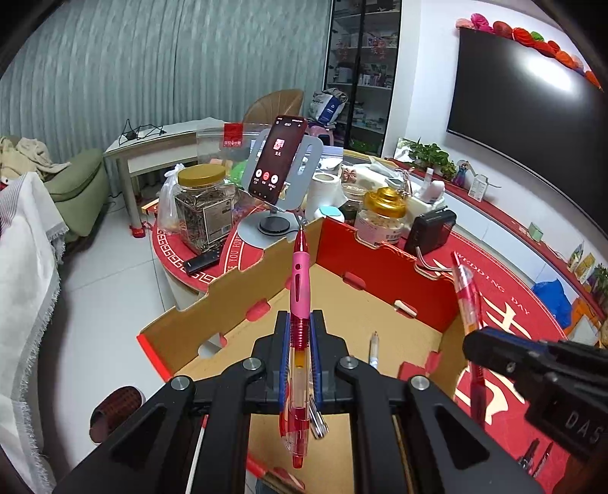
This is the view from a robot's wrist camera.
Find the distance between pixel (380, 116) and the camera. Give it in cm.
~178.3 cm

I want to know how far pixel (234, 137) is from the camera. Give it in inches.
~19.1 in

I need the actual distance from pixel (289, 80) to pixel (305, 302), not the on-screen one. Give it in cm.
~257.6 cm

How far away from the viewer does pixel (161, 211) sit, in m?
~0.531 m

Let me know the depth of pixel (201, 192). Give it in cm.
~42.5 cm

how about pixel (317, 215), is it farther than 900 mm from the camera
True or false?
false

